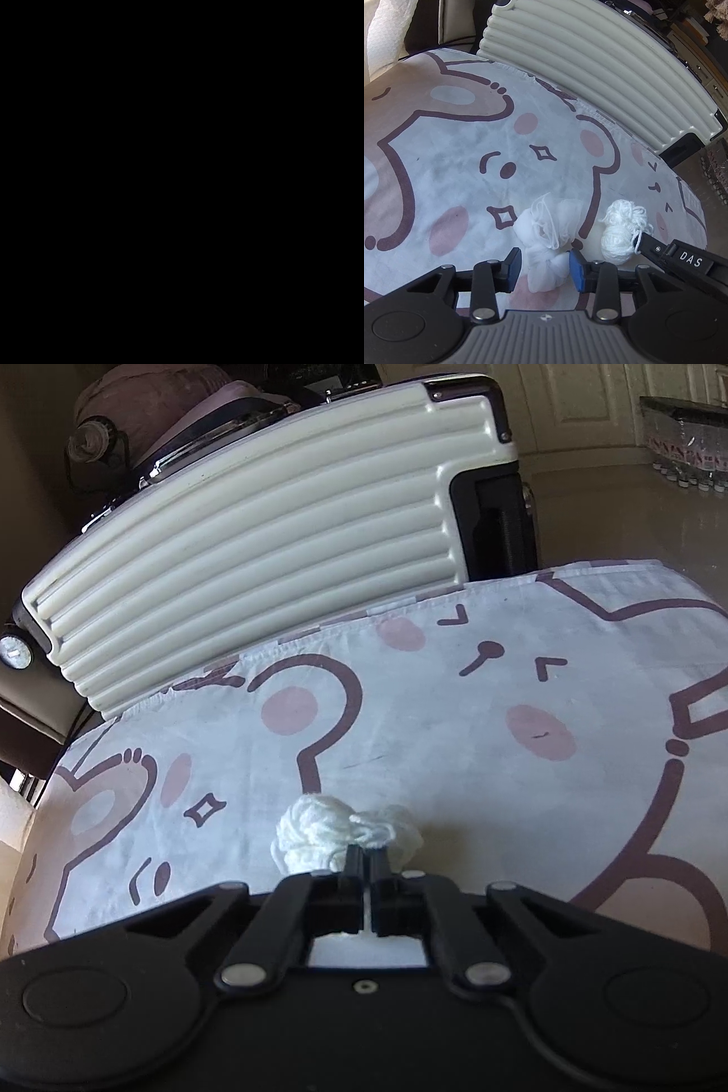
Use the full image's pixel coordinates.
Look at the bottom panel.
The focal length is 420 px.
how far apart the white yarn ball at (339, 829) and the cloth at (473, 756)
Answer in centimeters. The distance is about 11.8 cm.
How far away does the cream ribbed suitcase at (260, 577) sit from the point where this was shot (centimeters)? About 32.3 cm.
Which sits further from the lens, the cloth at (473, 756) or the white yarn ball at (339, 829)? Probably the cloth.
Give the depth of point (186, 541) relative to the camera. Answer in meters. Roughly 0.290 m from the viewpoint.
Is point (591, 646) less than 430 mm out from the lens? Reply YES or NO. YES
